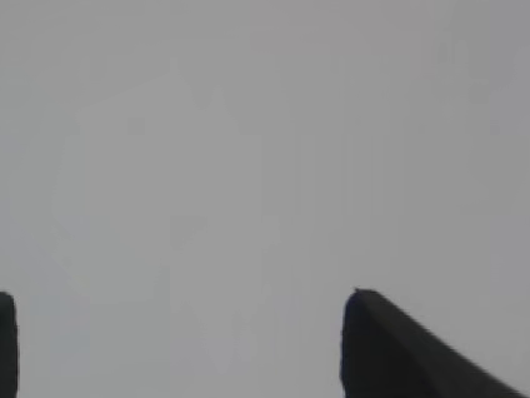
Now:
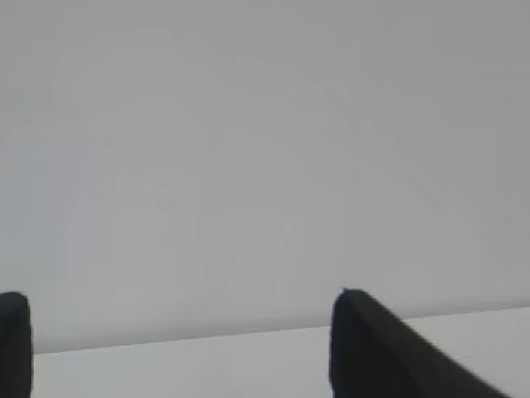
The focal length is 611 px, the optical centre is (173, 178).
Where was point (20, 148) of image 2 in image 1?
out of view
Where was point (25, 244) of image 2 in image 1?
out of view
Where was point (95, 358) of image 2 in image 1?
out of view
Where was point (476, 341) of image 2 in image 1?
out of view
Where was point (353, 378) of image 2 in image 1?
on the gripper
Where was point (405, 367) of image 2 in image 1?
on the gripper
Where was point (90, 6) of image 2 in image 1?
out of view
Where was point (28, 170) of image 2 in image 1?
out of view
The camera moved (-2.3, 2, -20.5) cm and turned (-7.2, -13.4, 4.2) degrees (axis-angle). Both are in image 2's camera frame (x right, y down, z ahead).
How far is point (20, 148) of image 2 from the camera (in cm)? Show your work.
Same point in image 1: out of view, so can't triangulate
Estimated depth ≈ 50.4 cm
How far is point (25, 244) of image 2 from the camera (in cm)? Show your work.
Same point in image 1: out of view, so can't triangulate
Estimated depth ≈ 53.7 cm
